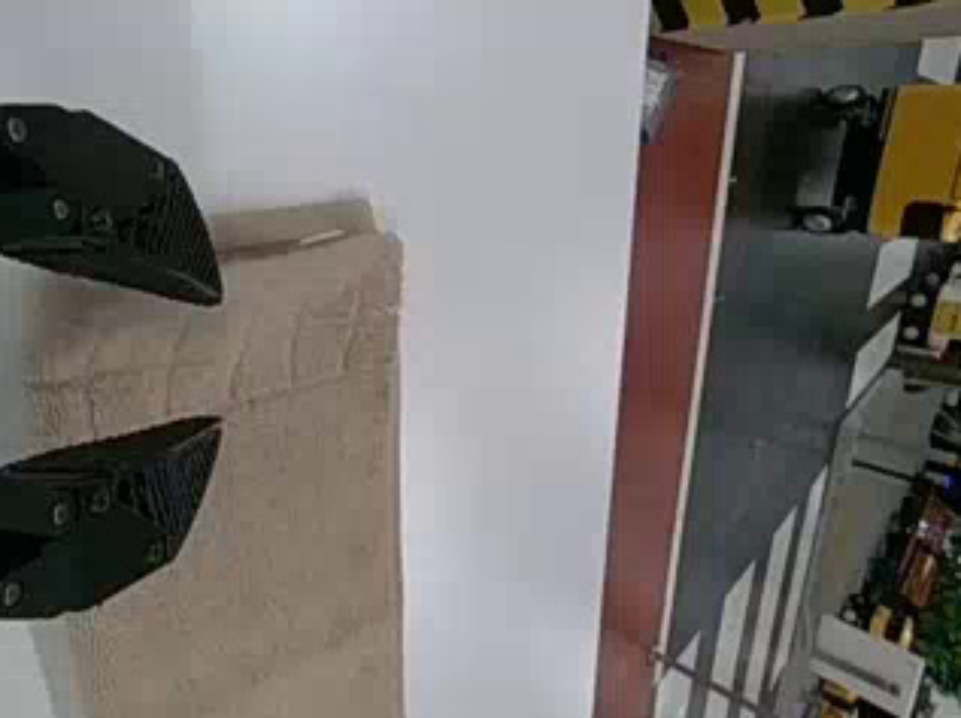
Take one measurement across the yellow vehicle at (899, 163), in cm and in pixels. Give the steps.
Physical size ~ 72.1 cm
Edges: (895, 238), (904, 87)
Size in the image = sqrt((904 - 895)**2 + (238 - 87)**2) = 151 px
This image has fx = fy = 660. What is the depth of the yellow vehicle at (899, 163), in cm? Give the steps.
Distance from the camera = focal length * physical size / size in the image = 660 * 72.1 / 151 = 315.1 cm
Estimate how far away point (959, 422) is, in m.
8.440
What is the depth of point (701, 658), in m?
4.182
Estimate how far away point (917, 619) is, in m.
8.553
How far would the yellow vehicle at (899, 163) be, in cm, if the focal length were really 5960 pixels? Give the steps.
Distance from the camera = focal length * physical size / size in the image = 5960 * 72.1 / 151 = 2845.8 cm
